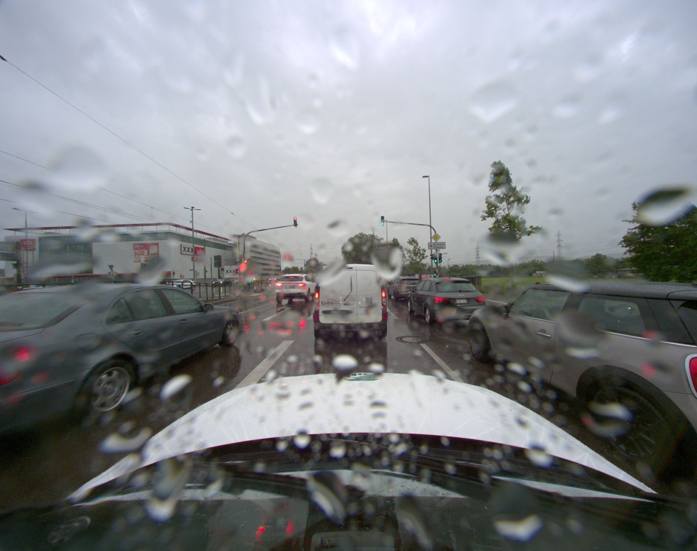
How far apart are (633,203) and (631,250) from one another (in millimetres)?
5358

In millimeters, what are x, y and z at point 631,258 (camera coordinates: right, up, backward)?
(32548, 1774, -30501)

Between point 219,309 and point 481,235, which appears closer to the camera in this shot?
point 219,309

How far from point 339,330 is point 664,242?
40456mm

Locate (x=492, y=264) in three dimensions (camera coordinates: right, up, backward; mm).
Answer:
(11512, 760, -21579)

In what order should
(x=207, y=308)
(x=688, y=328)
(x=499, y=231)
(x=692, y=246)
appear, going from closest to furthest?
(x=688, y=328)
(x=207, y=308)
(x=499, y=231)
(x=692, y=246)

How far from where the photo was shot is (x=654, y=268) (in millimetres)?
27594

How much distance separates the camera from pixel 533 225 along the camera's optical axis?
1533cm

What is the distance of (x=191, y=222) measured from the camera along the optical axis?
153ft

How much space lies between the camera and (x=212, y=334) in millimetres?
4978

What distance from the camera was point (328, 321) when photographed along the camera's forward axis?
5856mm

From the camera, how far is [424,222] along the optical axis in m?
23.1

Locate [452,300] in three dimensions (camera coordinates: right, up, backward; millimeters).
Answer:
(2752, -718, -7245)

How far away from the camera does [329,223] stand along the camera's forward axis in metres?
5.86

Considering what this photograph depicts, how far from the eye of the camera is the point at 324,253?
5.88 m

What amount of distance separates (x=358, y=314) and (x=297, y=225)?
18.8 metres

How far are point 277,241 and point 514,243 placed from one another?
1448cm

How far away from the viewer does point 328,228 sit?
5.90m

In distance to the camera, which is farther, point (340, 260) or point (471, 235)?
point (471, 235)

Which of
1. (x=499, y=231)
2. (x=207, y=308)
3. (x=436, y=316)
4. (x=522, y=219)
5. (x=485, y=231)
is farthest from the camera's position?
(x=485, y=231)

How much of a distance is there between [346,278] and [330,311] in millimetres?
833

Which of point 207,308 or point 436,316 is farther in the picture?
point 436,316

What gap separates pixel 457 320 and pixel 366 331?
294 cm
